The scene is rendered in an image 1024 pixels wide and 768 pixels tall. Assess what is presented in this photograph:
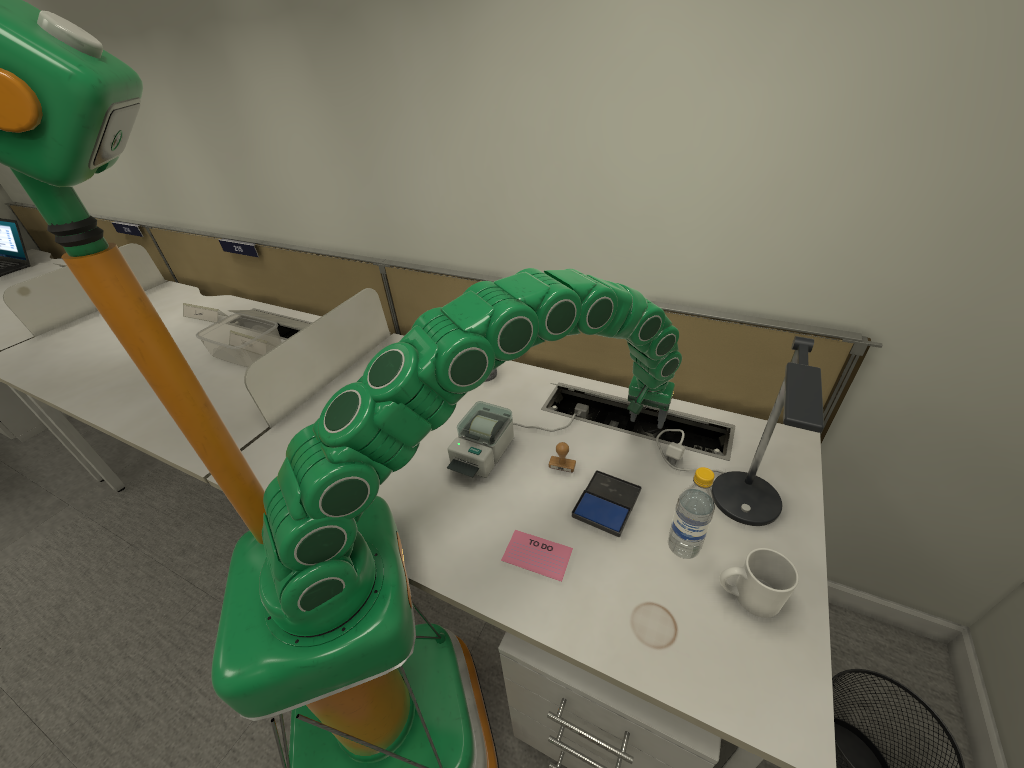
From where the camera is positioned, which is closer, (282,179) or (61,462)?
(282,179)

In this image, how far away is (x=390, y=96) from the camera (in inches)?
47.79

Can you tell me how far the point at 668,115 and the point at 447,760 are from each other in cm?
149.7

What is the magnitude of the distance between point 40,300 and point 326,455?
6.741ft

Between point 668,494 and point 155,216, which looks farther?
point 155,216

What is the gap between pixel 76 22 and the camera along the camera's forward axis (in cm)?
157.8

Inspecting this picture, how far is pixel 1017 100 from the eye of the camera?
2.408ft

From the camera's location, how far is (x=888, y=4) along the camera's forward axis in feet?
2.419

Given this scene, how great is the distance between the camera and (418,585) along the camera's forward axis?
2.910ft

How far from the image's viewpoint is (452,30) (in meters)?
1.052

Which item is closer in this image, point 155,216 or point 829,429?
point 829,429

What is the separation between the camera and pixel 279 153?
1.504 metres

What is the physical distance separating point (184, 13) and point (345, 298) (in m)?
0.935

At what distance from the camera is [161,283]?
2150 millimetres

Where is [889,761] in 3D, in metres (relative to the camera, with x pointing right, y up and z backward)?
(1.002, -1.002, -1.198)

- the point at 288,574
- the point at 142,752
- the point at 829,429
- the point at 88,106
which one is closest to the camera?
the point at 88,106

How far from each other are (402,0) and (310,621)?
131.6 cm

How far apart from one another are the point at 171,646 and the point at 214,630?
13.4 centimetres

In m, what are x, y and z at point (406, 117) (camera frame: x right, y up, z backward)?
(-0.287, 0.725, -1.228)

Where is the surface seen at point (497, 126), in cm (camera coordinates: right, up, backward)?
(-3.6, 64.6, -113.2)

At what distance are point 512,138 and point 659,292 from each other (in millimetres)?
542

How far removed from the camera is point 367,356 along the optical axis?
1537 millimetres

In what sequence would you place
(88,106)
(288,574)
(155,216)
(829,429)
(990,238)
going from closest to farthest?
(88,106), (288,574), (990,238), (829,429), (155,216)
